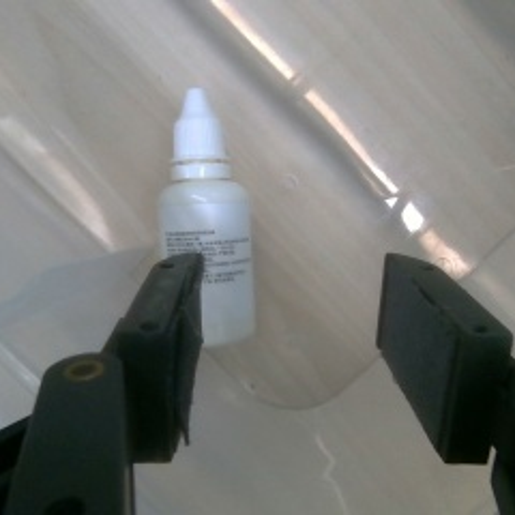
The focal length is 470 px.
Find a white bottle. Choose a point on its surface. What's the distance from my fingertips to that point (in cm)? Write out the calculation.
Where the fingertips would meet: at (285, 284), depth ≈ 11.2 cm
White bottle: at (207, 219), depth ≈ 14.6 cm
Forward = object depth − fingertip depth = 14.6 − 11.2 = 3.4 cm
Right of the fingertips ≈ -2.2 cm
Down from the fingertips ≈ -1.8 cm
Total distance = √(forward² + right² + down²) = √(3.4² + (-2.2)² + (-1.8)²) = 4.4 cm
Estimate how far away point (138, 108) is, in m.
0.175
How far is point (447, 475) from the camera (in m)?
0.188
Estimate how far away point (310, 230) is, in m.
0.179
